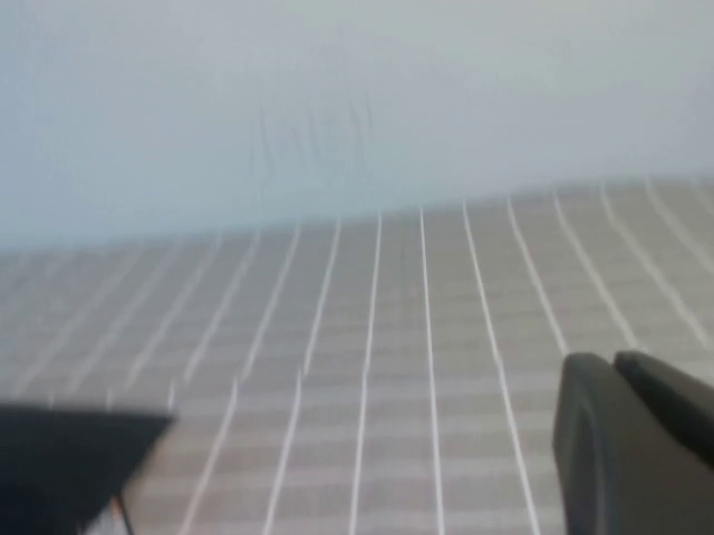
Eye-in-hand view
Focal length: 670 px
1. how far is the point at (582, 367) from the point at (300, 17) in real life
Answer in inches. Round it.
Roughly 26 inches
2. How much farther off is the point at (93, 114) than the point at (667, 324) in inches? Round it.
Roughly 10 inches
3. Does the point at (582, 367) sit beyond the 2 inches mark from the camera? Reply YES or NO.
YES
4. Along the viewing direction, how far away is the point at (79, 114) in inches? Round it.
Roughly 30 inches
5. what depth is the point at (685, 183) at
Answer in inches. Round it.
Roughly 30 inches
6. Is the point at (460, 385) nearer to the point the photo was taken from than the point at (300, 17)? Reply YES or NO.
YES
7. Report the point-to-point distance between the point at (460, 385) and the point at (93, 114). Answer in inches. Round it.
Roughly 21 inches
